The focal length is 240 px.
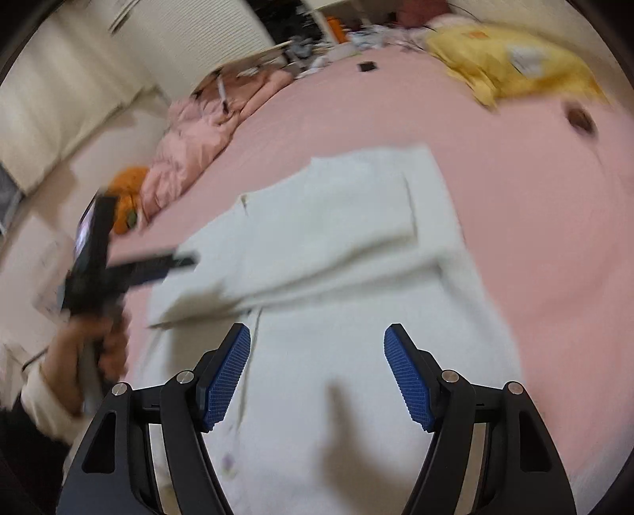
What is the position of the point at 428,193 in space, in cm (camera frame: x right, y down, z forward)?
(12.0, -7.8, 23.3)

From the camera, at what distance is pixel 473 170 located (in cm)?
24.2

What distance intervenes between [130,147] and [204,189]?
1.131 m

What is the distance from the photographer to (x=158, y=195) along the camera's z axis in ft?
2.342

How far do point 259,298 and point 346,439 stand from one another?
0.177m

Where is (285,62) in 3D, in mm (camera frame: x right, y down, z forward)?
(-183, -1258, 1114)

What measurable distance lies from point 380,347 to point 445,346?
0.051 m

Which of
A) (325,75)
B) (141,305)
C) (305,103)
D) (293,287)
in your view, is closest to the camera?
(293,287)

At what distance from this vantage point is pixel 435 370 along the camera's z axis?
77 mm

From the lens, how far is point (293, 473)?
14.5 centimetres

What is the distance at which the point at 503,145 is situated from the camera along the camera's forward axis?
0.239m

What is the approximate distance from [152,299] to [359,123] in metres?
0.548

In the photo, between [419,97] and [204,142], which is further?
[204,142]

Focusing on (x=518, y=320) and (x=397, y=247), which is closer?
(x=518, y=320)

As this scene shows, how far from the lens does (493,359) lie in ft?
0.398

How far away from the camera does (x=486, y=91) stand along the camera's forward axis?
28.5 centimetres

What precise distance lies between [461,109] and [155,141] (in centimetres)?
179.8

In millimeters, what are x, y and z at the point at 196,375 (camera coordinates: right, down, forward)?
(-43, 39, 74)

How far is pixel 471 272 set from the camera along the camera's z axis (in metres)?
0.164

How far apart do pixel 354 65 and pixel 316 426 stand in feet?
4.162

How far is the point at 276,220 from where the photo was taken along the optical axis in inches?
13.55

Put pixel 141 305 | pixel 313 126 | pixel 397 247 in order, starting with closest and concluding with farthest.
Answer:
1. pixel 397 247
2. pixel 141 305
3. pixel 313 126

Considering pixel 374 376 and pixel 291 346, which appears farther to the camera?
pixel 291 346
